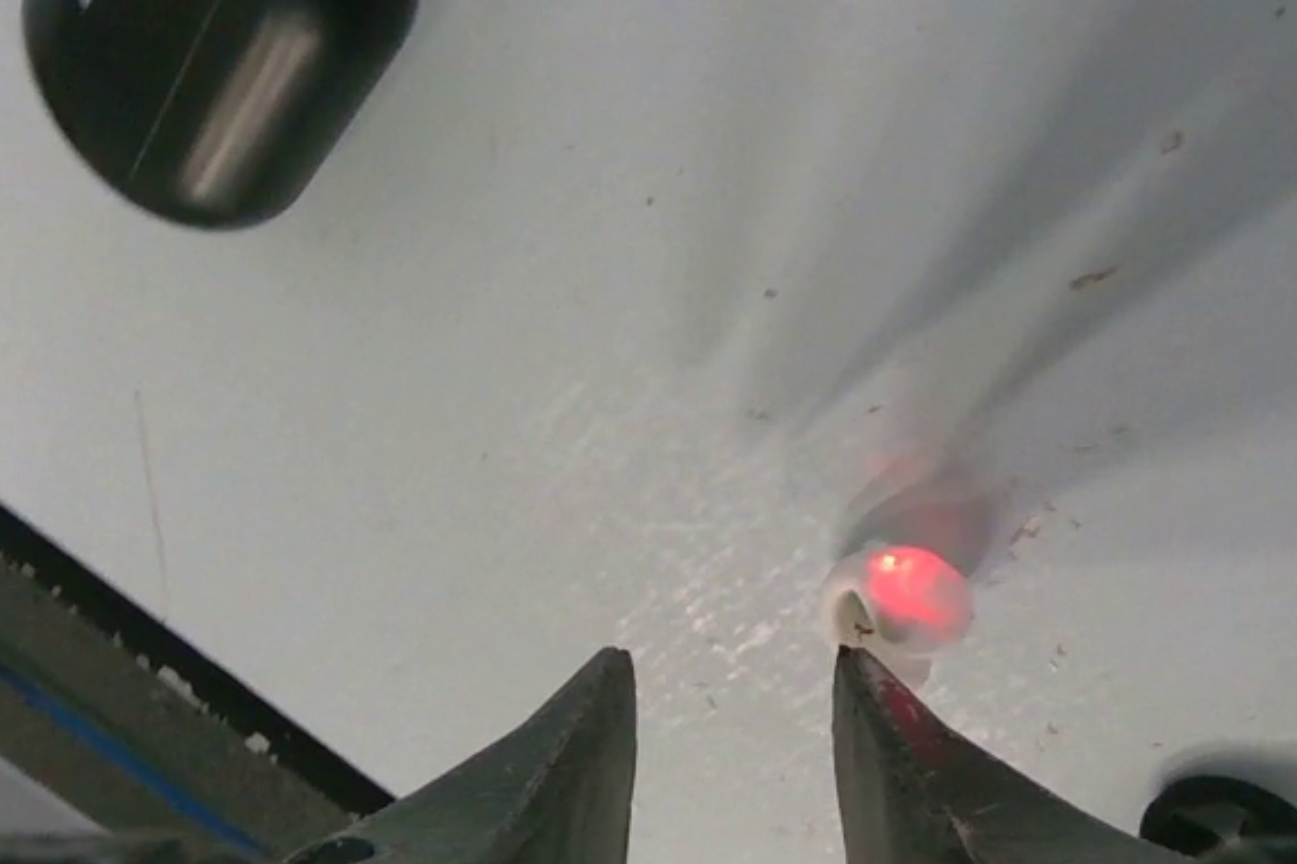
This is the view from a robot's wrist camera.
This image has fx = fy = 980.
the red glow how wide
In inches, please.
I'd say 0.6 in.
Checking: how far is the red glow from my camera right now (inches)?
Looks like 6.1 in.
